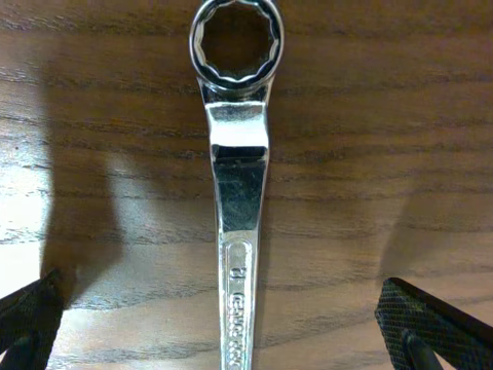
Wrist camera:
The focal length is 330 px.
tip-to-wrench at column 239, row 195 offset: 1 cm right, 3 cm up, 0 cm forward
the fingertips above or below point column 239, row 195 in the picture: below
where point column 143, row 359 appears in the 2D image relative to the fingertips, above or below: below
